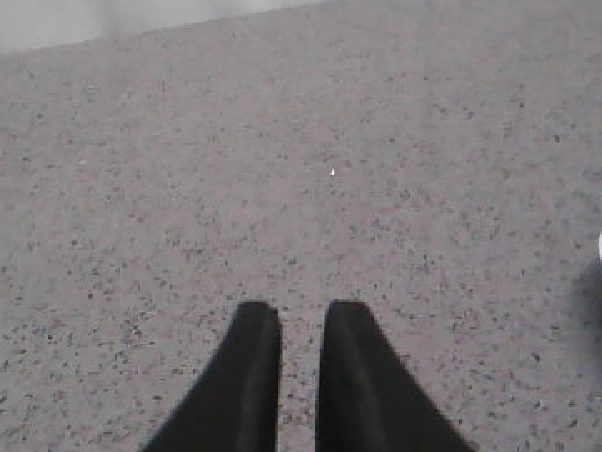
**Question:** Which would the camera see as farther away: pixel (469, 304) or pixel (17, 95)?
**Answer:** pixel (17, 95)

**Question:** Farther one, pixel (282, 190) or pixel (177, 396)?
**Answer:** pixel (282, 190)

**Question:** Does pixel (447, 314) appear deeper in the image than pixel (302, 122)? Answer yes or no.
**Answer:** no

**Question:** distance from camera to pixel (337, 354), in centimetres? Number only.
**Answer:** 9.8

